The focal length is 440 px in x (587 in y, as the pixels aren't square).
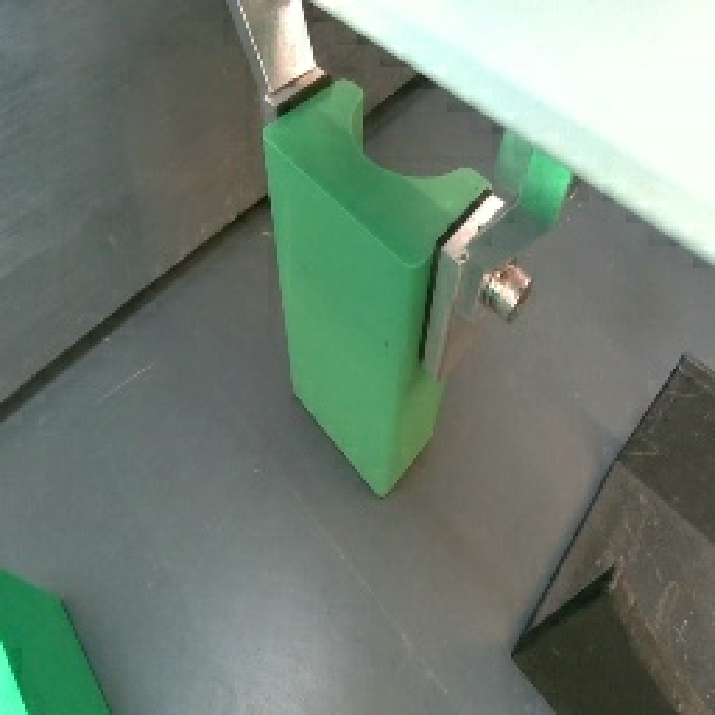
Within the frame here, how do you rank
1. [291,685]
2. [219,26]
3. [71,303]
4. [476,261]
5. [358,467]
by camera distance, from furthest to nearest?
1. [219,26]
2. [71,303]
3. [358,467]
4. [291,685]
5. [476,261]

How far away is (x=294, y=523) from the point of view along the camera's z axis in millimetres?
179

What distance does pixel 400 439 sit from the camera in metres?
0.161

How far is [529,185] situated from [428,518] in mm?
116

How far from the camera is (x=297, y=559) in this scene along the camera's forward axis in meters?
0.173

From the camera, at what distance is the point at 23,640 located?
12.8 centimetres

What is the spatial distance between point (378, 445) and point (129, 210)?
15.8 cm

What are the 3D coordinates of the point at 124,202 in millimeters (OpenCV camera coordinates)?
(-114, -59, 219)

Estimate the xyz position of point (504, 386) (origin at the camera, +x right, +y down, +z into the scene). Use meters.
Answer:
(0.073, 0.010, 0.205)

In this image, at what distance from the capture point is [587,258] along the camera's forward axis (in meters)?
0.239

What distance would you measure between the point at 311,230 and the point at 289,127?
0.95 inches

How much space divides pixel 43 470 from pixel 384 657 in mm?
159

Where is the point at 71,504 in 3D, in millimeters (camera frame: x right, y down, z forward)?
(-119, 47, 185)

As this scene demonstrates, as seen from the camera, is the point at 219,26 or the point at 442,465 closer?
the point at 442,465

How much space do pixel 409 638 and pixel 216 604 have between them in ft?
0.241

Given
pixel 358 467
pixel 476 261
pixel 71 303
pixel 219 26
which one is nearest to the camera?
pixel 476 261

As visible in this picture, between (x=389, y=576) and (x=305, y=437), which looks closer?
(x=389, y=576)

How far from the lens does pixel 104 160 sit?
0.214 metres

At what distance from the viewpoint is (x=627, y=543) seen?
165 mm

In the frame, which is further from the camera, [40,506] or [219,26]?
[219,26]

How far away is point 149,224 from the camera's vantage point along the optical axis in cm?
22.5

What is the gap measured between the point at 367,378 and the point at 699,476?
13.2 cm

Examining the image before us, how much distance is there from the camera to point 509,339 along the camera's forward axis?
0.711 ft
